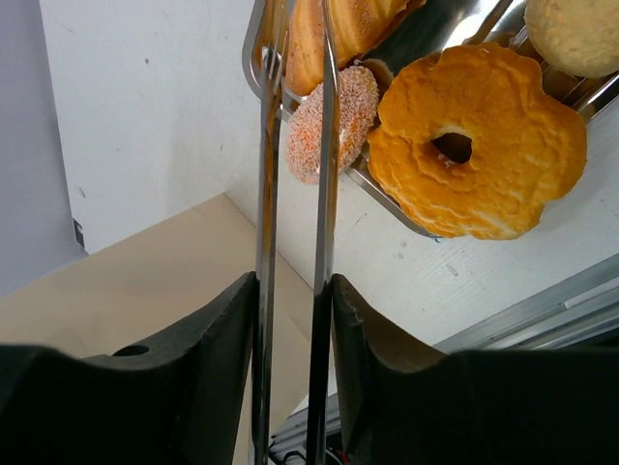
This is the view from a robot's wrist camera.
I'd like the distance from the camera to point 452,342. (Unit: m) I'd estimate 0.409 meters.
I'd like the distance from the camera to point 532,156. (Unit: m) I'd estimate 0.218 meters.
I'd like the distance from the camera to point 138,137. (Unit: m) I'd estimate 0.564 meters.
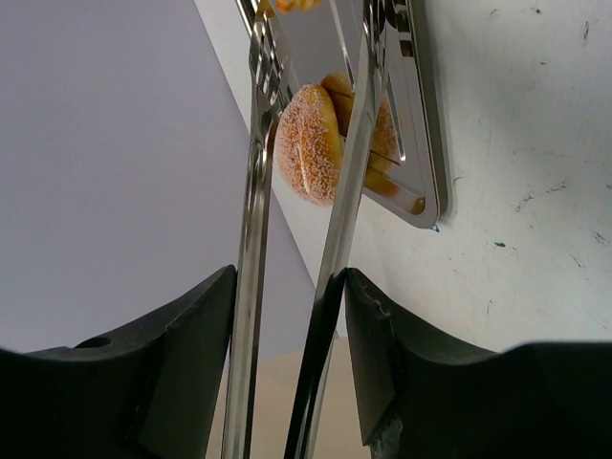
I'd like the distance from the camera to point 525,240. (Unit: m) I'd estimate 0.199 meters.
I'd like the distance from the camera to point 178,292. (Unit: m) I'd estimate 0.809 meters.
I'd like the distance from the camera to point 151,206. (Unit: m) I'd estimate 0.682 meters.
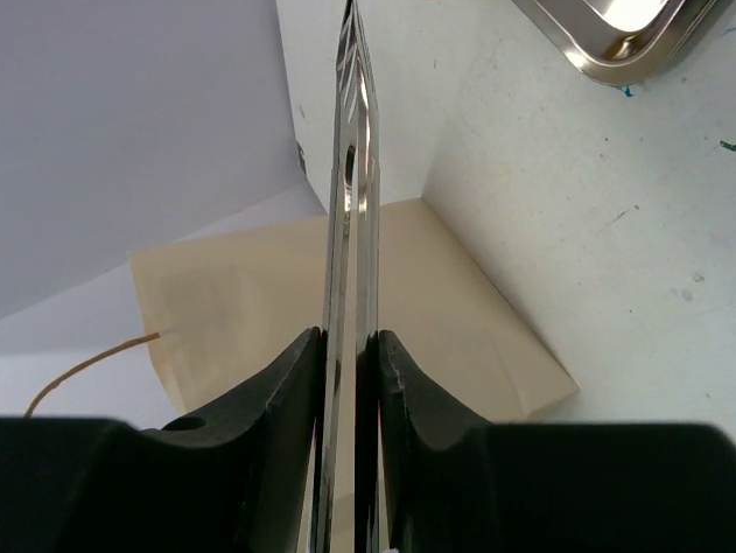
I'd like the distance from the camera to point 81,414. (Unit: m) I'd estimate 0.946 meters.
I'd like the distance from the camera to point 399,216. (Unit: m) I'd estimate 0.473 meters.
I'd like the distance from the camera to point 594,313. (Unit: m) I'd estimate 0.329 meters.
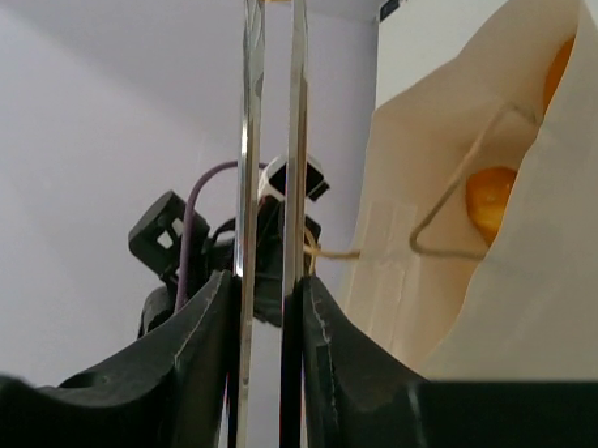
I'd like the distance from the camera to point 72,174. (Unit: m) I'd estimate 0.851 meters.
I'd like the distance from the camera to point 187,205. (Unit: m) I'd estimate 0.500 meters.
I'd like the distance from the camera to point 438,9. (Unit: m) I'd estimate 0.838 meters.
